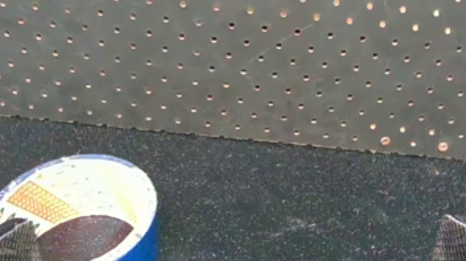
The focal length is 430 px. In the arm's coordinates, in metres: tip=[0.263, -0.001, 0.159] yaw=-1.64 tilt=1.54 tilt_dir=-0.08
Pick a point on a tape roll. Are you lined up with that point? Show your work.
Tape roll: pixel (71, 235)
Where the gripper would land if lowered straight down: below the image
Error right in the image: about -0.095 m
Error up in the image: about 0.122 m
Image right, in the arm's axes = (cos(yaw), sin(yaw)) = (cos(-1.64), sin(-1.64)) = (-0.069, -0.998)
Image up, in the arm's axes = (-sin(yaw), cos(yaw)) = (0.998, -0.069)
Move = error right * image right + error up * image up = -0.095 * (-0.069, -0.998) + 0.122 * (0.998, -0.069) = (0.128, 0.086) m
Goal = tip + move = (0.263, -0.001) + (0.128, 0.086) = (0.391, 0.085) m
Length of the move = sqrt(0.128^2 + 0.086^2) = 0.154 m
Lined up (within 0.02 m)? 0.154 >= 0.02, so no
